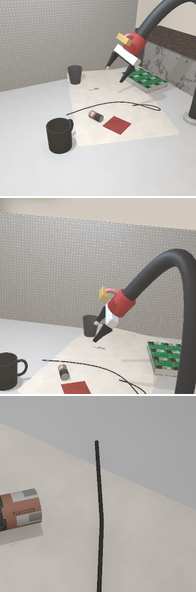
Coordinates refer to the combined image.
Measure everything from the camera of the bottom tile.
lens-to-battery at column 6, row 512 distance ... 30.2 cm
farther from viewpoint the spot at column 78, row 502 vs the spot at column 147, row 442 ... the spot at column 147, row 442
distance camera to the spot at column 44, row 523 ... 34.1 cm
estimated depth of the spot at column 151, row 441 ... 41.8 cm
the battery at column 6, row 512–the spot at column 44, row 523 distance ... 5.0 cm
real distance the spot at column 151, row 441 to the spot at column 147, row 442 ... 0.6 cm
